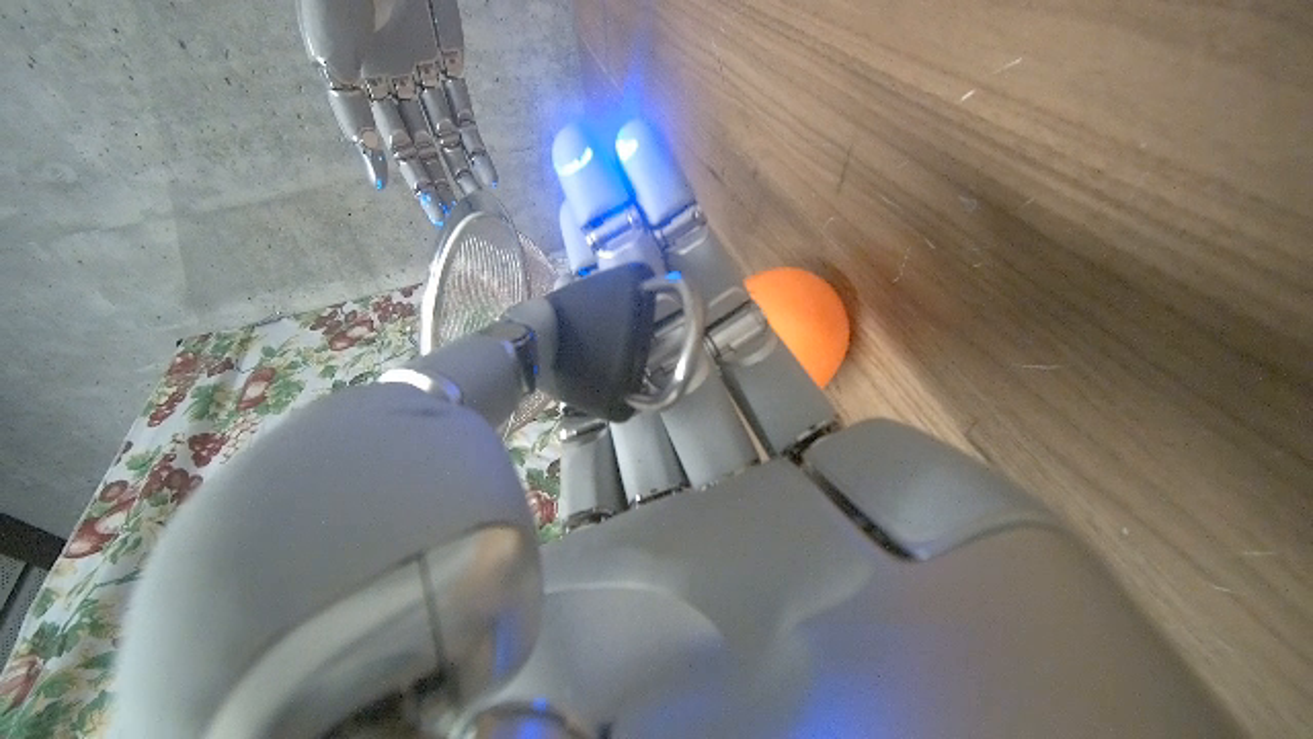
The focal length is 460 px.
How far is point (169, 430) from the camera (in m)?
0.75
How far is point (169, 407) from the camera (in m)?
0.78
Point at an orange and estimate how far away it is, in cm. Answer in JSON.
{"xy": [794, 296], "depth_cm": 24.6}
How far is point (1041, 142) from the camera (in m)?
0.15
